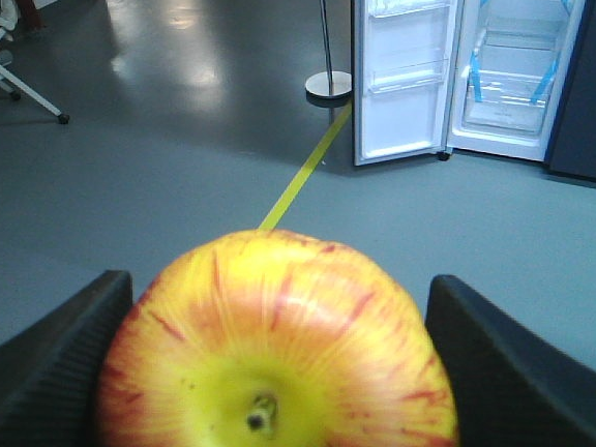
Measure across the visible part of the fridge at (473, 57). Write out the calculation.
Real size ≈ 72.8 cm
Edge pixels: (353, 57), (569, 57)
Size in the image = 569 − 353 = 216 px
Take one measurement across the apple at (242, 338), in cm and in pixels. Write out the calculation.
Real size ≈ 5.9 cm
Edge pixels: (115, 338), (429, 338)
Size in the image = 429 − 115 = 314 px
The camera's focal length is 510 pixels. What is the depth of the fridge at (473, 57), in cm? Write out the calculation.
Depth = focal length × real size ÷ size in the image = 510 × 72.8 ÷ 216 = 171.9 cm
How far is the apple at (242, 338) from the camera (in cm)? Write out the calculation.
Depth = focal length × real size ÷ size in the image = 510 × 5.9 ÷ 314 = 9.6 cm
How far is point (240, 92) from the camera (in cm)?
276.2
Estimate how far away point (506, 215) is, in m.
1.803
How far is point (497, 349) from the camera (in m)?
0.083
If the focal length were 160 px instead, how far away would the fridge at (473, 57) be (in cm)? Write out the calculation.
Depth = focal length × real size ÷ size in the image = 160 × 72.8 ÷ 216 = 53.9 cm
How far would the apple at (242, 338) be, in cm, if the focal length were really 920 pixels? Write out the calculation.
Depth = focal length × real size ÷ size in the image = 920 × 5.9 ÷ 314 = 17.3 cm
